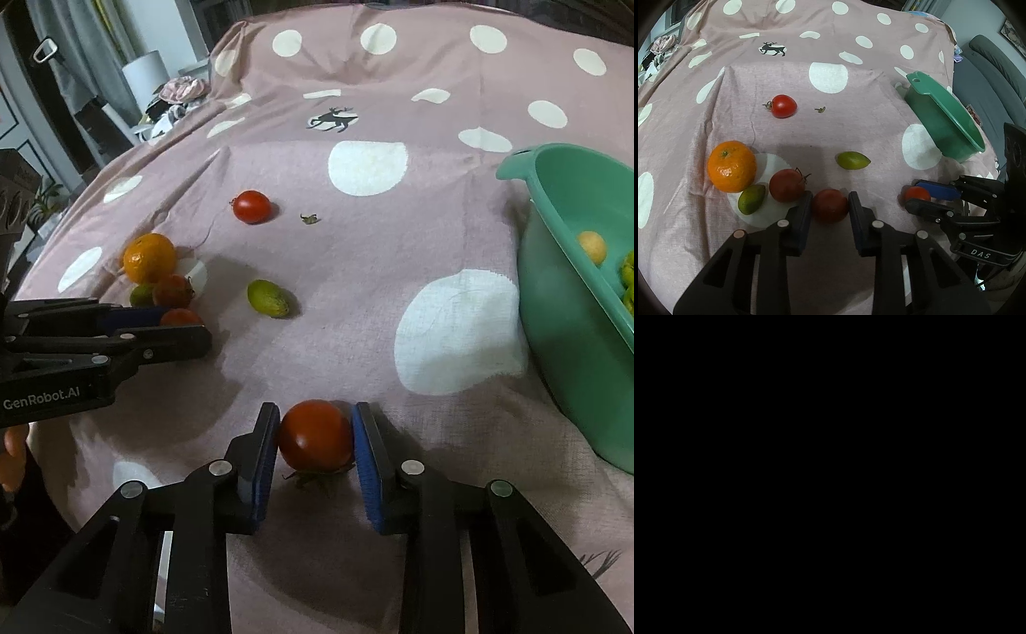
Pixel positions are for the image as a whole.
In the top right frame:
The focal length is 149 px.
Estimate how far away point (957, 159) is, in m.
0.183
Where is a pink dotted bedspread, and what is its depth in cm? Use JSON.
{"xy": [856, 126], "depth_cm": 18.7}
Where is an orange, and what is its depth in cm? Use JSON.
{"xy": [732, 166], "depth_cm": 8.7}
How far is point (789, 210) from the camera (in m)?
0.093
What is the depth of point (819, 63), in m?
0.200
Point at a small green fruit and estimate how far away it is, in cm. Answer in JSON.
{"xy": [751, 199], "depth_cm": 9.9}
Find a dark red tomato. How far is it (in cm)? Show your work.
Position in the image: (829, 206)
Opposite edges: (830, 188), (830, 224)
Apparent size = 224 - 188 = 36 px
Physical size: about 2.7 cm
Distance = focal length * physical size / apparent size = 149 * 2.7 / 36 = 11.2 cm
